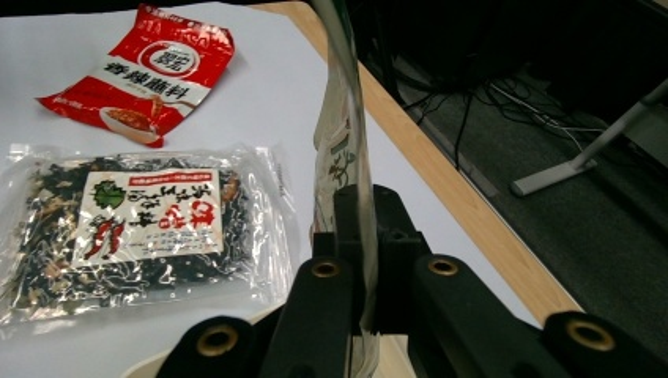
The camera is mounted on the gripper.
Question: Based on this photo, what's the distance between the surface at (24, 98) and the surface at (152, 211)? Answer in a sentence.
Answer: The real-world distance between the surface at (24, 98) and the surface at (152, 211) is approximately 0.250 meters.

Question: Tell me how much more distant the surface at (567, 213) is than the surface at (181, 21). Answer in a sentence.
Answer: From the viewpoint, the surface at (567, 213) is farther than the surface at (181, 21) by approximately 0.904 meters.

Question: Give the depth of the surface at (24, 98) relative to the camera. Tell me briefly.
Answer: The depth of the surface at (24, 98) is 0.405 meters.

Question: For the surface at (152, 211) and the surface at (567, 290), which is farther from the camera? Answer in a sentence.
Answer: Between the surface at (152, 211) and the surface at (567, 290), the greater distance from the camera belongs to the surface at (567, 290).

